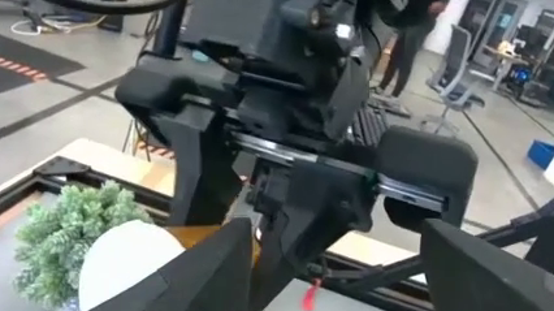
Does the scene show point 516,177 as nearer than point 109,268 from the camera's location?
No

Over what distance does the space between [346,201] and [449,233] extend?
0.281 ft

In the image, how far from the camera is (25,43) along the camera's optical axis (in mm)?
3394

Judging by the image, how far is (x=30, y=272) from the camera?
1.400 feet

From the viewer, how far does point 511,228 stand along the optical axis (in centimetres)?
54.0

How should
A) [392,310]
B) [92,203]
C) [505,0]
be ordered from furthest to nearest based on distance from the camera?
[505,0]
[392,310]
[92,203]

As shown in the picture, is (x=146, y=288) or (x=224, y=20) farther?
(x=224, y=20)

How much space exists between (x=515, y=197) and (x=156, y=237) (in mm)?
3943

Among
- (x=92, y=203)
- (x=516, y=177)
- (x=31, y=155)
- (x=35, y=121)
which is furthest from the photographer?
(x=516, y=177)

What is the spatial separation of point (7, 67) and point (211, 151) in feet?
10.881

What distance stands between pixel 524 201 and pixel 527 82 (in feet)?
7.152

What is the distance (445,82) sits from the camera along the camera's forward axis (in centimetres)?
441.6

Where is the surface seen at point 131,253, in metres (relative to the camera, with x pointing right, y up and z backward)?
(-0.049, -0.033, -0.144)

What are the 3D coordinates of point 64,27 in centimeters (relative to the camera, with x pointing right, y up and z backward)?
(-193.8, 116.3, -395.8)

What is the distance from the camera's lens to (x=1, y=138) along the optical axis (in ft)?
7.269

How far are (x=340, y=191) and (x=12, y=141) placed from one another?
8.086 ft

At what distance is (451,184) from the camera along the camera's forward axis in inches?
6.11

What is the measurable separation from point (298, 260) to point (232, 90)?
0.289ft

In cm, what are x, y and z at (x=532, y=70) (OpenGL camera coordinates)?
(307.2, 101.5, -487.9)

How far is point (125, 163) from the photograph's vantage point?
780 millimetres

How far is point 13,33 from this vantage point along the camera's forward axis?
3512 millimetres

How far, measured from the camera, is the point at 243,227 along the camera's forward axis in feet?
0.327

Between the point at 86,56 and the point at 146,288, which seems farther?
the point at 86,56
